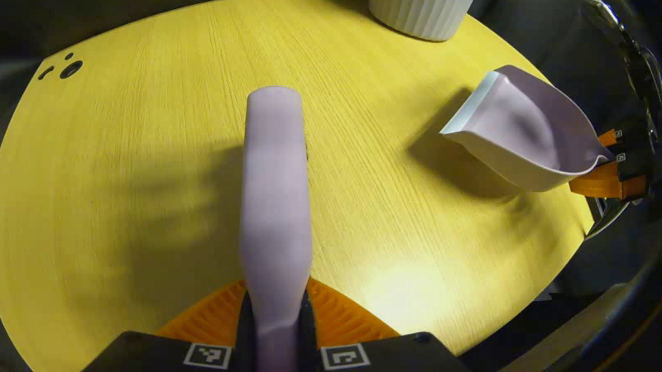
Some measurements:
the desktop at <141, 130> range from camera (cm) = 22.1
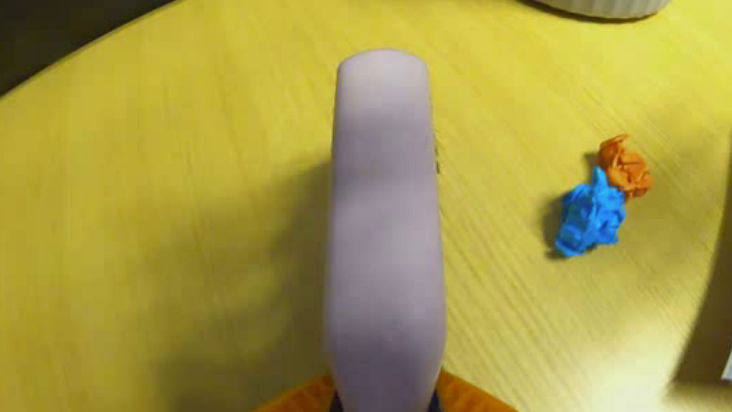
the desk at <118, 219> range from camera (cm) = 22.7
